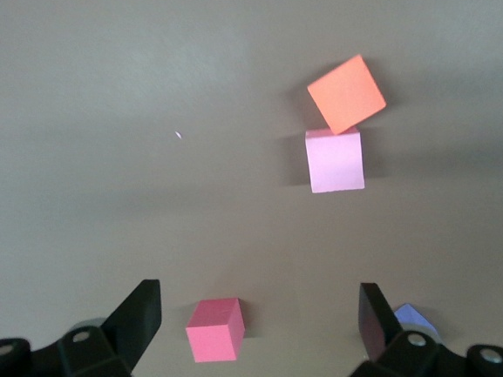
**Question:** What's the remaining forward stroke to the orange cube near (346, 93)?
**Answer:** roughly 20.1 cm

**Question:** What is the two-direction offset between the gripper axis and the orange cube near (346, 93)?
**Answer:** right 7.8 cm, up 12.7 cm

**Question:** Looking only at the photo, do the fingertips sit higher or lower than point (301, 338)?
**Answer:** higher

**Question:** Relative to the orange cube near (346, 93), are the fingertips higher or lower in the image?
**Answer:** lower

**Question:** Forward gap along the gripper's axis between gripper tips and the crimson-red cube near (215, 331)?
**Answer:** roughly 27.6 cm

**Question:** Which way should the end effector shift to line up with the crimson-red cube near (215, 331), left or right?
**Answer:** left

